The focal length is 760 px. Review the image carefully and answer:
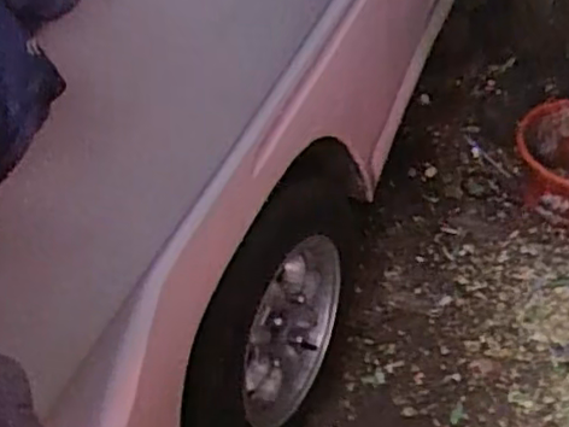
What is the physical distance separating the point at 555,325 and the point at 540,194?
29.1 cm

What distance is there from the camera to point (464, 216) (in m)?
1.703

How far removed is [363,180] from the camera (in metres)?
1.292

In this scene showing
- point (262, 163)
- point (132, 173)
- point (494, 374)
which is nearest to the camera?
point (132, 173)

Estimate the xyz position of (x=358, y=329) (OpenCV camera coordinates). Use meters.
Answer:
(0.152, 0.238, 1.553)

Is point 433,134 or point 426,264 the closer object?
point 426,264

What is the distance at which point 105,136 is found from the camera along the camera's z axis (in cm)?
67.0

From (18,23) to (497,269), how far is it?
1.258m

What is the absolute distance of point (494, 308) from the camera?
1538mm

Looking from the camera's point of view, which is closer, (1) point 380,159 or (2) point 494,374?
(1) point 380,159

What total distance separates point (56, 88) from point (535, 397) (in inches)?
44.55

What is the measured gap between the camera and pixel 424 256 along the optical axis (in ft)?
5.394

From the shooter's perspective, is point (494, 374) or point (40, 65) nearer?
point (40, 65)

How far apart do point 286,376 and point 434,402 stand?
12.45 inches

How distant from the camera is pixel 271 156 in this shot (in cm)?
98.3

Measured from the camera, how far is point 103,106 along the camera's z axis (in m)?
0.649

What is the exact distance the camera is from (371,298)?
1615 mm

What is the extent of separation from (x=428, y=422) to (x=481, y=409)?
10.4 centimetres

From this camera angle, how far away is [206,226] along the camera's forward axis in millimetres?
997

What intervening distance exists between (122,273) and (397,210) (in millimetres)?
1069

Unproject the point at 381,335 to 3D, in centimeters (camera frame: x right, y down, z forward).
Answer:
(19.7, 24.9, 154.0)

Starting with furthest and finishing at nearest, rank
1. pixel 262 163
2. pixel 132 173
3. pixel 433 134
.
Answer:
1. pixel 433 134
2. pixel 262 163
3. pixel 132 173

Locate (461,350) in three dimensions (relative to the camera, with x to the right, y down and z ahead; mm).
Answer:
(349, 270, 1486)
